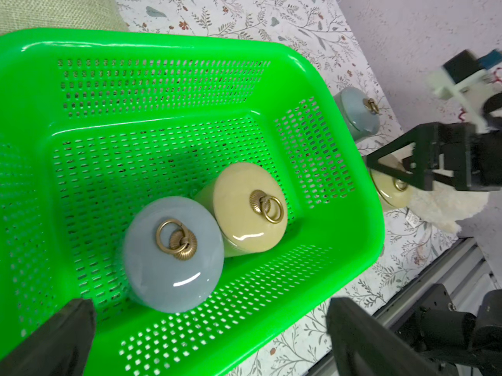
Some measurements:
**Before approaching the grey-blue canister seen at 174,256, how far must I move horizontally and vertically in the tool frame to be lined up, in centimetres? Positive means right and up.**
-3.3, -5.0

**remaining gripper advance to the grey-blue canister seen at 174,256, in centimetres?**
7.5

